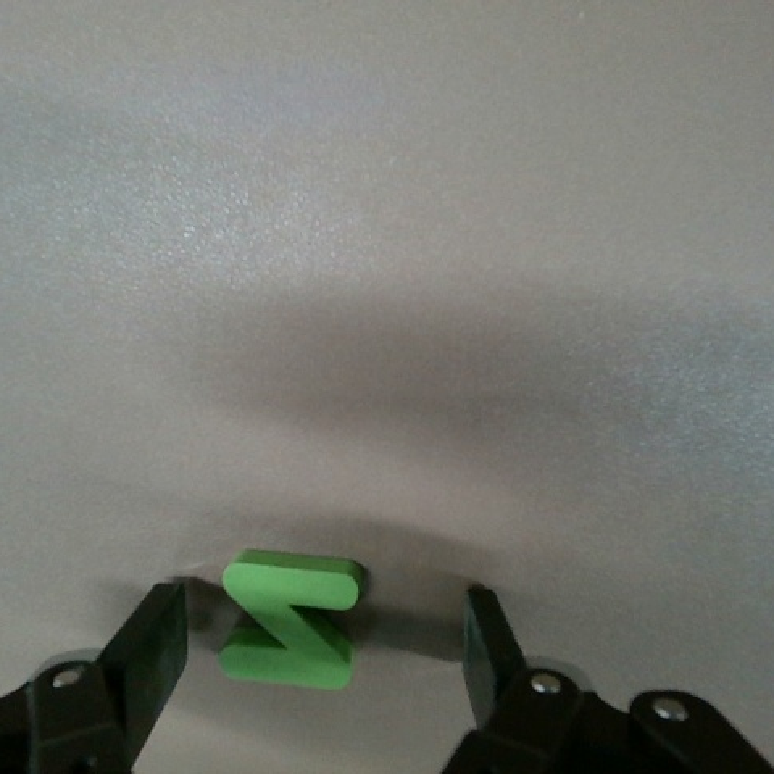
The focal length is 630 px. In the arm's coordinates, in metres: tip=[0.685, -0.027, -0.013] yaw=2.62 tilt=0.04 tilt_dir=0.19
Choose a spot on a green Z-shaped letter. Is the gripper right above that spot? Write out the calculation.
Green Z-shaped letter: at (291, 621)
Where the gripper would land: (323, 630)
Error right in the image: about -0.006 m
Error up in the image: about 0.010 m
Image right, in the arm's axes = (cos(yaw), sin(yaw)) = (cos(2.62), sin(2.62)) = (-0.867, 0.498)
Image up, in the arm's axes = (-sin(yaw), cos(yaw)) = (-0.498, -0.867)
Move = error right * image right + error up * image up = -0.006 * (-0.867, 0.498) + 0.010 * (-0.498, -0.867) = (0.000, -0.012) m
Goal = tip + move = (0.685, -0.027) + (0.000, -0.012) = (0.685, -0.039) m
Distance to move = sqrt(0.000^2 + (-0.012)^2) = 0.012 m
Lined up (within 0.02 m)? 0.012 < 0.02, so yes
